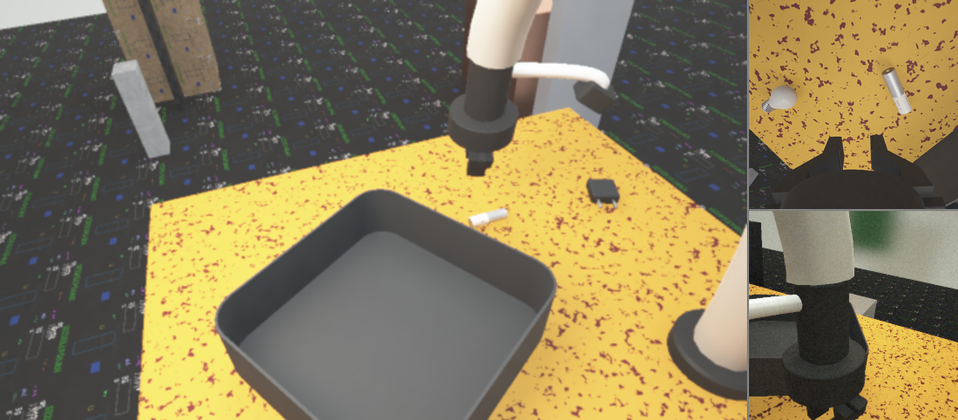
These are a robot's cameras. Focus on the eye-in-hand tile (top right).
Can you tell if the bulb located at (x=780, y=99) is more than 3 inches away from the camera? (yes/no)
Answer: Yes
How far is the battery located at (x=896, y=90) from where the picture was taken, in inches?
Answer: Maybe 7 inches.
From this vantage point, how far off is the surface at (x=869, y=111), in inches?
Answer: About 8 inches from the camera.
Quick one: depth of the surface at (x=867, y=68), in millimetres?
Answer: Roughly 176 millimetres from the viewpoint.
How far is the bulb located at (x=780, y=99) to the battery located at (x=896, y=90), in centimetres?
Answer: They're about 12 centimetres apart.
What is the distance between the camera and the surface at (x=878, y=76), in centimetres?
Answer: It's about 18 centimetres away.
